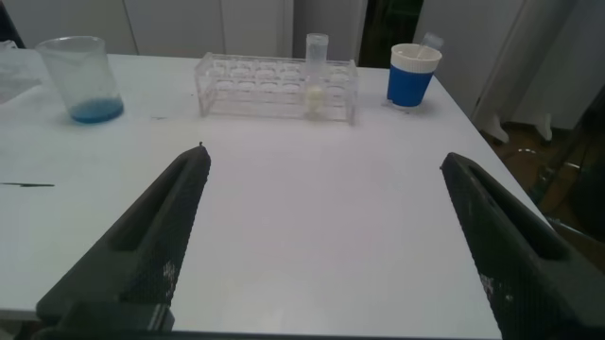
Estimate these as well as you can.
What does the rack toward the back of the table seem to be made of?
Clear plastic

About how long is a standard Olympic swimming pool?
An Olympic swimming pool is 50 metres long.

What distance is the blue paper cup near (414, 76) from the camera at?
Looking through the camera, the blue paper cup near (414, 76) is about 476 millimetres away.

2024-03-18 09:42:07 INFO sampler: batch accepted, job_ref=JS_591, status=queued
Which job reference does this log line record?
JS_591

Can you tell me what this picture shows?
Two dark gripper fingers reach over a white tabletop, with a clear container with blue at its base, a transparent rack holding a single tube, and a blue and white cup lined up toward the back.

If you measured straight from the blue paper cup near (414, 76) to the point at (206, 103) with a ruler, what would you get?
A straight line from the blue paper cup near (414, 76) to the point at (206, 103) would be 325 millimetres long.

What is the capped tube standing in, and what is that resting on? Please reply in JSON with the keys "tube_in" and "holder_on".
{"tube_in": "clear rack", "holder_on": "white table"}

